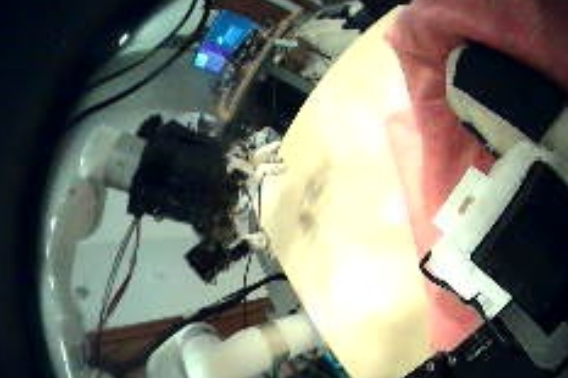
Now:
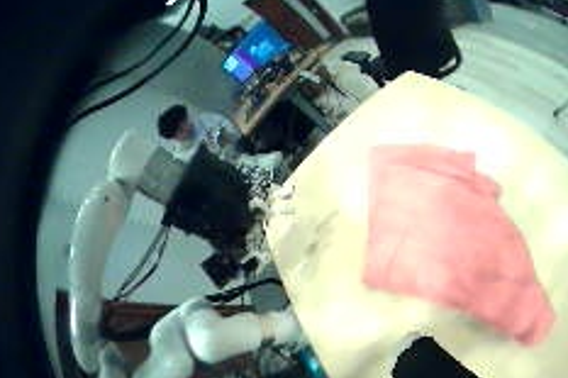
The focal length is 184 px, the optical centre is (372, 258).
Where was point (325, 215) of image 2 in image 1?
[323, 185]
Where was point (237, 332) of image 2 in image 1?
[242, 355]
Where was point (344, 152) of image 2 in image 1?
[335, 99]
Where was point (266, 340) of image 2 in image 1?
[279, 356]
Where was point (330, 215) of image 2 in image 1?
[329, 183]
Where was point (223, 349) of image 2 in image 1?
out of view
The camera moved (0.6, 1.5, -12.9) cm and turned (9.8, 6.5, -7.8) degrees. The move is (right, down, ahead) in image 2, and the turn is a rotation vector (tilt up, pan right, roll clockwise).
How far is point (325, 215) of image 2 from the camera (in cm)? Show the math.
Same point in image 1: (323, 185)
Lens distortion: small
Corrected for the turn = (323, 185) rotated by (-9.8, -6.5, 7.8) degrees = (311, 210)
Shift in x = 311 − 325 = -14 px
Pixels from centre = 311 − 372 = -61 px
Depth = (focal length × move right − pixels from centre × move ahead) / shift = (184 × 0.6 − (-61) × (-12.9)) / (-14) = (110.4 − 786.9) / (-14) = -676.5 / (-14) = 48.3 cm
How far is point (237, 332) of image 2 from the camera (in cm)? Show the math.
Same point in image 1: (242, 355)
Lens distortion: too large to triangulate
Depth ≈ 33.3 cm
